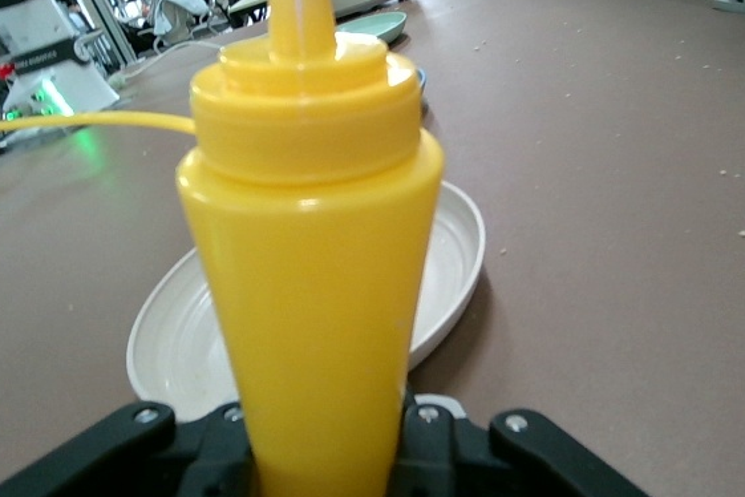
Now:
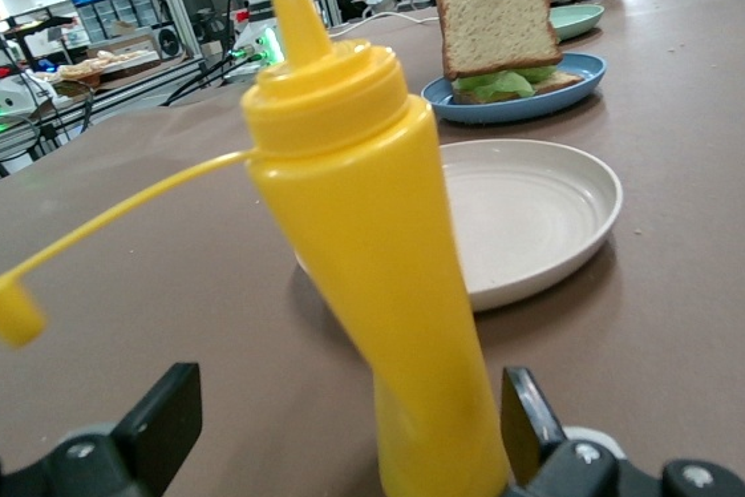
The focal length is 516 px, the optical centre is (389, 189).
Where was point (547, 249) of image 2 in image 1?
[422, 294]
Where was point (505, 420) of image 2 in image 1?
on the gripper
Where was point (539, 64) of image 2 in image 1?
hidden
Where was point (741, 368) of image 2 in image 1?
[640, 385]
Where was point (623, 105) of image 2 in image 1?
[450, 113]
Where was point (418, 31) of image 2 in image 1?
hidden
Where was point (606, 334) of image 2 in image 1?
[507, 382]
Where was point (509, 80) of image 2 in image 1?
hidden
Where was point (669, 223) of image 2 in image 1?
[529, 235]
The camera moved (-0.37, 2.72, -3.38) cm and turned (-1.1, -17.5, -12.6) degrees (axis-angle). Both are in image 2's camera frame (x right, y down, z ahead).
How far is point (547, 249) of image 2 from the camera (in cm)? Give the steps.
In image 1: (422, 294)
Lens distortion: small
Corrected for the turn = (422, 294) rotated by (1.1, 17.5, 12.6) degrees = (562, 313)
Shift in y = 313 - 249 = 64 px
Pixels from centre = 313 - 189 = 124 px
Depth = (focal length * move down - pixels from centre * move ahead) / shift = (516 * 2.72 - 124 * (-3.38)) / 64 = (1403.52 - (-419.12)) / 64 = 1822.64 / 64 = 28.5 cm
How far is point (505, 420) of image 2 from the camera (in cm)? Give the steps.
In image 1: it moves with the camera, so can't triangulate
Depth by eye ≈ 14.1 cm
